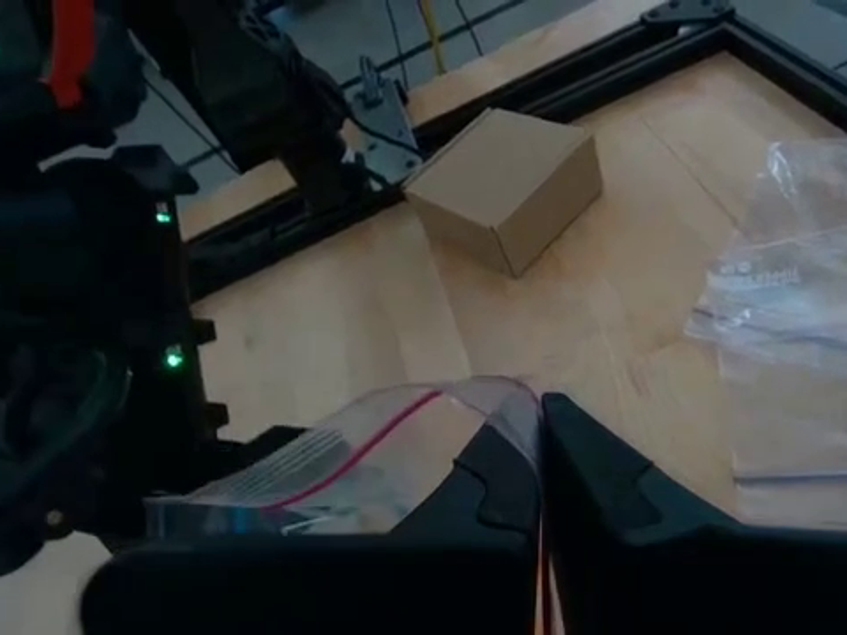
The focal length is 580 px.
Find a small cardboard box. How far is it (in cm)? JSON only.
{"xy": [509, 184], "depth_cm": 40.0}
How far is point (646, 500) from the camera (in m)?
0.064
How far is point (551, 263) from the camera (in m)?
0.413
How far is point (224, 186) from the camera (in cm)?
64.1
